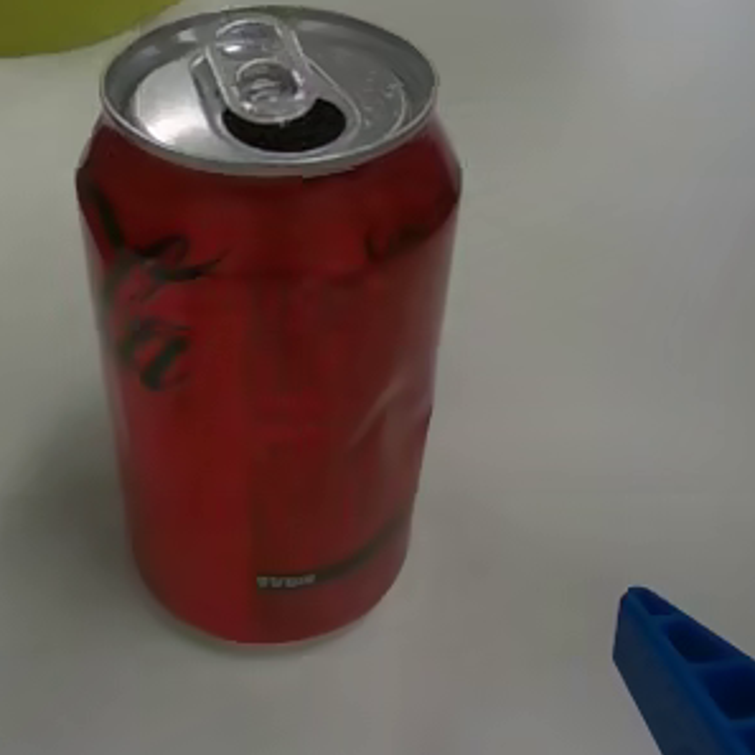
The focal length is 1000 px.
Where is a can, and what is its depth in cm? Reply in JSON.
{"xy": [270, 329], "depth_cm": 16.0}
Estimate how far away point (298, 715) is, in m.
0.216
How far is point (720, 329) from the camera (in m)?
0.308
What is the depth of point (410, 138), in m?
0.158
